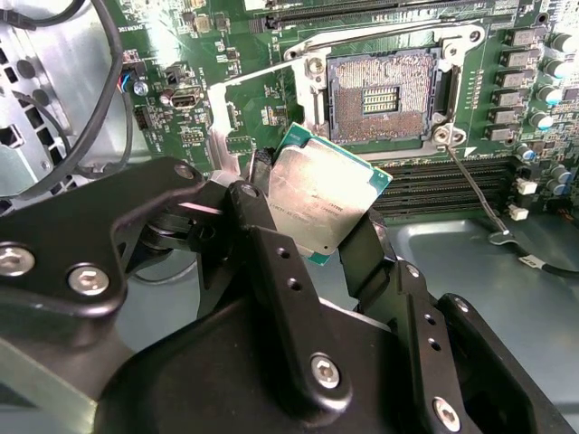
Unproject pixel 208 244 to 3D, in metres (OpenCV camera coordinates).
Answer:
(-0.026, 0.010, 0.116)

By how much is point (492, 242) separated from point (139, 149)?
0.794 feet

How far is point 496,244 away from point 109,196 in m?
0.234

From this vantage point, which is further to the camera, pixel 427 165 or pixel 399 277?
pixel 427 165

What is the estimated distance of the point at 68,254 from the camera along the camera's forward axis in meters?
0.066

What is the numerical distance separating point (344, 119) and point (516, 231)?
14.0 centimetres

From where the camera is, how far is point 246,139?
0.219m

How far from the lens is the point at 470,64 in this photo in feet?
0.623

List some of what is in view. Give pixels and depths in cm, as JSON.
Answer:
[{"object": "cpu cover", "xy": [218, 122], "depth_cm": 16.3}]

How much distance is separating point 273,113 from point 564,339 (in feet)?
0.634

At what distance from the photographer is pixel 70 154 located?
15.8 centimetres

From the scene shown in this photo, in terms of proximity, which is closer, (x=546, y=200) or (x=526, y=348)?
(x=526, y=348)

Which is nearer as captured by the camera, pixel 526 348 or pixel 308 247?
pixel 308 247

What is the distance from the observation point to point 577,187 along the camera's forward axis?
0.232 m

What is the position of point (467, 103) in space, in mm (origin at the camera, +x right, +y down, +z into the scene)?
(102, -63, 202)

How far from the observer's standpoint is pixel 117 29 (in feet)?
0.585

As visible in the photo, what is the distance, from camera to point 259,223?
0.104 metres

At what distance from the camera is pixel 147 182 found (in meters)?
0.097
